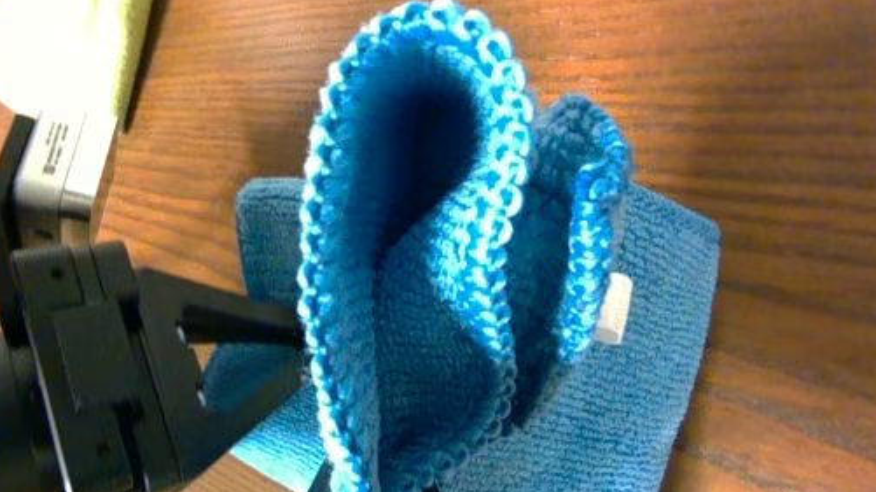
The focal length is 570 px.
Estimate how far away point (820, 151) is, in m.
0.15
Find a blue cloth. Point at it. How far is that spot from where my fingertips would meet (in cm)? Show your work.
Where the fingertips would meet: pixel (369, 490), depth ≈ 9.5 cm
Blue cloth: pixel (458, 223), depth ≈ 7.8 cm
Ahead = object depth − fingertip depth = 7.8 − 9.5 = -1.7 cm
Right of the fingertips ≈ 1.2 cm
Down from the fingertips ≈ -4.3 cm
Total distance = √(ahead² + right² + down²) = √((-1.7)² + 1.2² + (-4.3)²) = 4.8 cm
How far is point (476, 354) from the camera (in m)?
0.08
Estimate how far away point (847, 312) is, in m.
0.14
